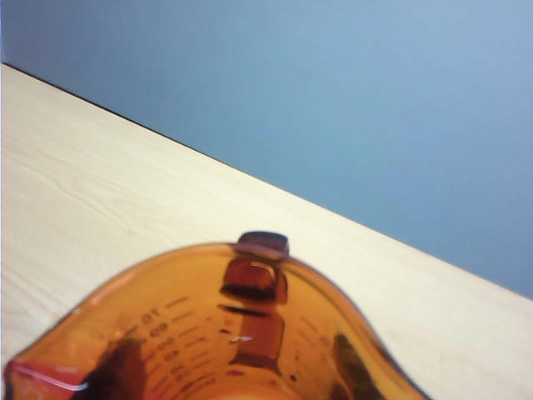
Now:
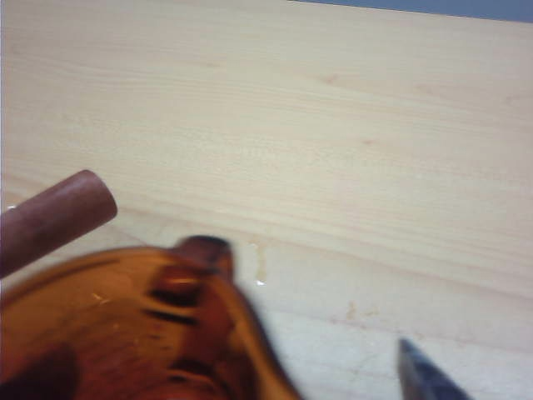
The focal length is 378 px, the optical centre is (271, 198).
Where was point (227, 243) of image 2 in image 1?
out of view
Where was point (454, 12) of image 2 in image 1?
[436, 256]
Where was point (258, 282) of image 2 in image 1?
out of view
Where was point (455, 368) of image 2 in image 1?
out of view
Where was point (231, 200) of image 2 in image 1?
out of view
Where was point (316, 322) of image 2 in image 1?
out of view
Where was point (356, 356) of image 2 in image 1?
out of view
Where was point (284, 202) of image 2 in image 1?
out of view
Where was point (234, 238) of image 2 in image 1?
out of view
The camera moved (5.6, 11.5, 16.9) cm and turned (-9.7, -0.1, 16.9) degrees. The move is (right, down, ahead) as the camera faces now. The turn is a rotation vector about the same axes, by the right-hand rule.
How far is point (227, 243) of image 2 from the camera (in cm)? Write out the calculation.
Same point in image 1: out of view, so can't triangulate
Depth ≈ 16.2 cm
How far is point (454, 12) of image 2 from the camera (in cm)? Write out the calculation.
Same point in image 1: (436, 256)
Lens distortion: small
Without the rotation = (436, 256) rotated by (9.7, 0.1, -16.9) degrees = (437, 142)
Parallax in y = 142 - 12 = 130 px
Pixels from centre = 142 - 198 = -56 px
Depth = (focal length × move down - pixels from centre × move ahead) / parallax = (378 × 11.5 - (-56) × 16.9) / 130 = (4347 - (-946.4)) / 130 = 5293.4 / 130 = 40.7 cm
